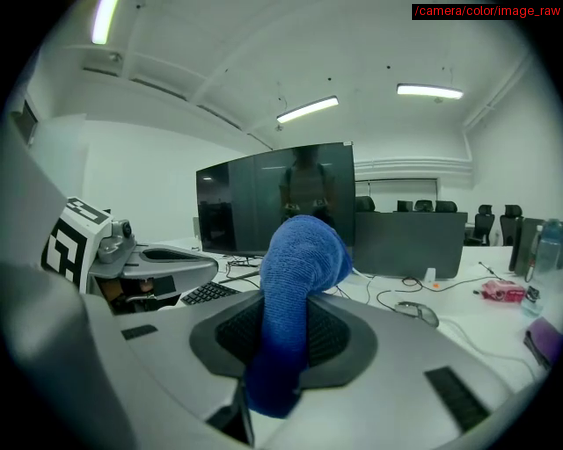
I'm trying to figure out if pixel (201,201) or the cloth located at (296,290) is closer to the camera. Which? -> the cloth located at (296,290)
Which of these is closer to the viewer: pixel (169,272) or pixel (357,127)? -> pixel (169,272)
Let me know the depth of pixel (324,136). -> 114.2 inches
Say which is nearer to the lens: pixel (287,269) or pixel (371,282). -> pixel (287,269)
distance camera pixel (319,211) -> 15.0 inches
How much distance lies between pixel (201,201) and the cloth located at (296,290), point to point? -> 22.7 inches
